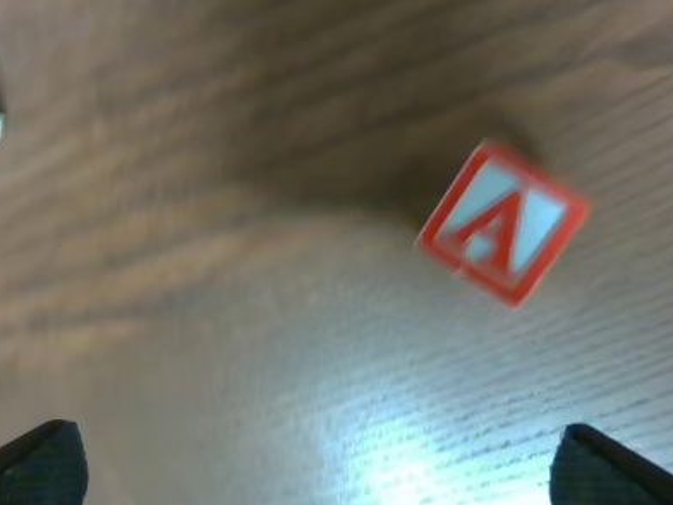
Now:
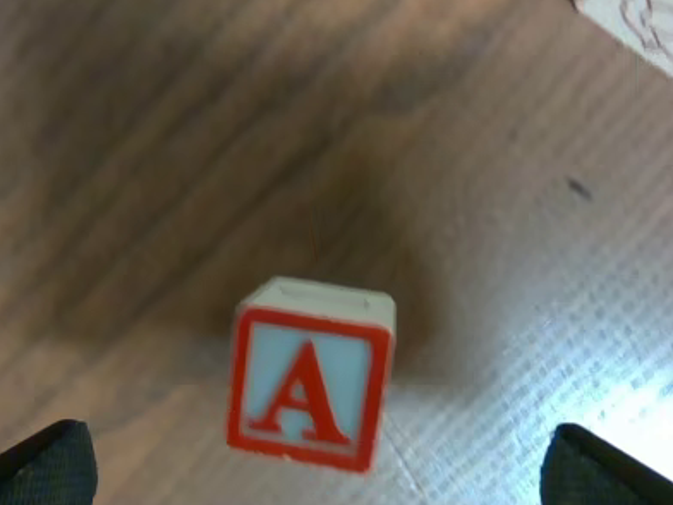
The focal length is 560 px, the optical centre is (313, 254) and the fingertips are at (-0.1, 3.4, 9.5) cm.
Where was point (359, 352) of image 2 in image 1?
[556, 214]
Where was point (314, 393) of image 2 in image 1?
[507, 229]
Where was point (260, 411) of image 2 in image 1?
[458, 226]
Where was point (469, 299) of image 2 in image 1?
[620, 231]
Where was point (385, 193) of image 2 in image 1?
[596, 122]
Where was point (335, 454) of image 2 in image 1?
[498, 283]
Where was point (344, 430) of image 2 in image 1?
[514, 267]
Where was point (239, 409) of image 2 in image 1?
[444, 218]
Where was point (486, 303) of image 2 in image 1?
[632, 240]
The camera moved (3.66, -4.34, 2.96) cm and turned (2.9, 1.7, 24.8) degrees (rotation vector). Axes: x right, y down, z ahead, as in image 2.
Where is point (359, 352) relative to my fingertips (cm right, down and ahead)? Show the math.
In image 1: (556, 214)
Lens distortion: small
Corrected for the turn = (556, 214) rotated by (-2.9, -1.7, -24.8) degrees = (503, 149)
Disparity in y = 149 - 352 = -203 px
Pixels from centre = 149 - 254 = -105 px
Depth = (focal length * move down - pixels from centre * move ahead) / disparity = (560 * (-4.34) - (-105) * 2.96) / (-203) = (-2430.4 - (-310.8)) / (-203) = -2119.6 / (-203) = 10.4 cm
Right of the camera = (x - centre x) * depth / focal length = (359 - 313) * 10.4 / 560 = 0.9 cm
Down from the camera = (y - centre y) * depth / focal length = (352 - 254) * 10.4 / 560 = 1.8 cm
Offset = (right, down, depth) - fingertips = (0.9, 1.8, 10.4) - (-0.1, 3.4, 9.5) = (1.0, -1.6, 0.9) cm
Would closing now pinch that exact spot? maybe
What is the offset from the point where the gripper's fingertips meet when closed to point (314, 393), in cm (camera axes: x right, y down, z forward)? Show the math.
In image 1: (507, 229)
Lens distortion: small
Corrected for the turn = (507, 229) rotated by (-2.9, -1.7, -24.8) degrees = (466, 182)
Disparity in y = 182 - 393 = -211 px
Pixels from centre = 182 - 254 = -72 px
Depth = (focal length * move down - pixels from centre * move ahead) / disparity = (560 * (-4.34) - (-72) * 2.96) / (-211) = (-2430.4 - (-213.12)) / (-211) = -2217.28 / (-211) = 10.5 cm
Right of the camera = (x - centre x) * depth / focal length = (314 - 313) * 10.5 / 560 = 0.0 cm
Down from the camera = (y - centre y) * depth / focal length = (393 - 254) * 10.5 / 560 = 2.6 cm
Offset = (right, down, depth) - fingertips = (0.0, 2.6, 10.5) - (-0.1, 3.4, 9.5) = (0.1, -0.8, 1.0) cm
Would closing now pinch that exact spot? maybe
